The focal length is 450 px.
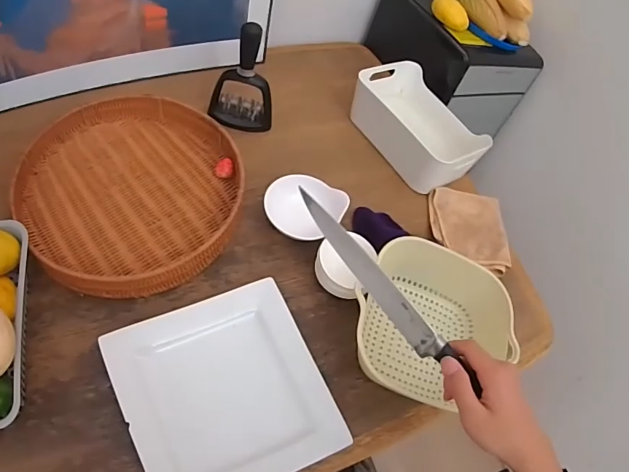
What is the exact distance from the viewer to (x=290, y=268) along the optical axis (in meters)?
0.621

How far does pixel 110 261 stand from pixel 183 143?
0.777ft

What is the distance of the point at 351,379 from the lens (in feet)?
1.832

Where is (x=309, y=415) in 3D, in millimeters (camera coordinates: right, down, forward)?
(-2, 211, 500)

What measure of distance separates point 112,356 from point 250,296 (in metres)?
0.189

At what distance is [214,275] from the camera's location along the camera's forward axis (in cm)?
59.2

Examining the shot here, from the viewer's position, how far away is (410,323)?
1.322ft

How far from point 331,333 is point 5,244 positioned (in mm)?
432

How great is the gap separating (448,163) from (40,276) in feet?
2.072

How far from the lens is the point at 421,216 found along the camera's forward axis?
734mm

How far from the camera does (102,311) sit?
20.62 inches

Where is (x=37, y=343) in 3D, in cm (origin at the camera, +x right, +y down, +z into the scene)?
(-34.6, 13.5, 47.3)

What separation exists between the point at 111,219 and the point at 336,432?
41.7cm

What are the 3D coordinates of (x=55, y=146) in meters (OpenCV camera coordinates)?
(-0.414, -0.152, 0.629)

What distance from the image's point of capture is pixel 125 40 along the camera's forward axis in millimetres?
677

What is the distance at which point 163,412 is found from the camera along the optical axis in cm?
46.4

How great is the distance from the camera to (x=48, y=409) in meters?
0.436
